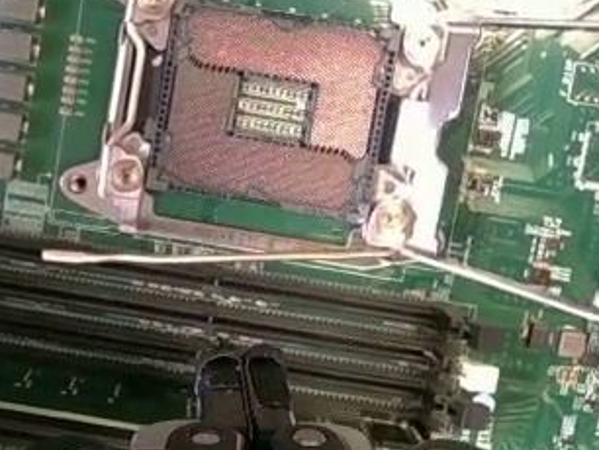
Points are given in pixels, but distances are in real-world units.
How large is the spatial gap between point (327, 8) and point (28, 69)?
80 mm

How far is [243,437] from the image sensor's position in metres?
0.119

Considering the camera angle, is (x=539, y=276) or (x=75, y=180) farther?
(x=539, y=276)

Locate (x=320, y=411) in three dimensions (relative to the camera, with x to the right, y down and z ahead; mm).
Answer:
(5, 50, 214)

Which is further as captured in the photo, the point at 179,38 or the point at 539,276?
the point at 539,276

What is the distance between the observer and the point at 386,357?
21.4 centimetres

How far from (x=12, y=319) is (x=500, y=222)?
13.2cm

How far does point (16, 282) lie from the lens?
0.198 metres

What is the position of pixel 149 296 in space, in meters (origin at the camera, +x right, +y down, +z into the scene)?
(-0.040, 0.019, 0.205)

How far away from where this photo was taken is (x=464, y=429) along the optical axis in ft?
0.734

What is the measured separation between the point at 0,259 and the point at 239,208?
6.5 centimetres

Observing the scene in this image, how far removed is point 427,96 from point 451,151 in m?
0.019

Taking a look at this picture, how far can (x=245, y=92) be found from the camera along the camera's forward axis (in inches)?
7.87

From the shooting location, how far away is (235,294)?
0.677 ft

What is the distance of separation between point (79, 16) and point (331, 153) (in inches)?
2.96

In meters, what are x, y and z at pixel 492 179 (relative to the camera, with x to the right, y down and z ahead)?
(0.050, -0.013, 0.214)

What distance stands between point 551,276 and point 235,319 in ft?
0.281

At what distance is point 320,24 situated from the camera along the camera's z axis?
0.199 m

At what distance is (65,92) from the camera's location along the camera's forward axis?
194 mm

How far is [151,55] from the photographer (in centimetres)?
19.4
